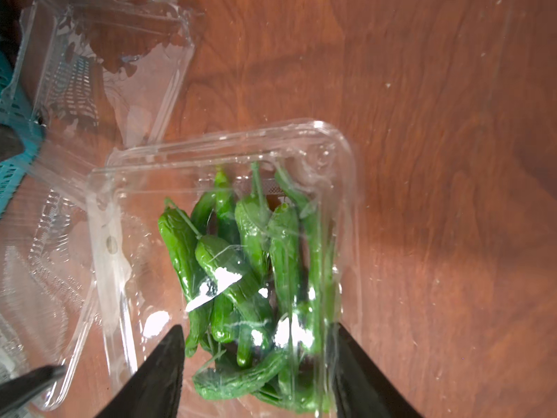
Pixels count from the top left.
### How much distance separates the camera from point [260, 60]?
I'd say 13.8 centimetres.

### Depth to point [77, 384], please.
About 27.7 centimetres from the camera.

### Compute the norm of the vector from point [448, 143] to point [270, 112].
Looks like 9.2 centimetres.

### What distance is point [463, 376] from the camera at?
Maybe 13.0 centimetres.

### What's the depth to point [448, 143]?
11.6 centimetres or so.

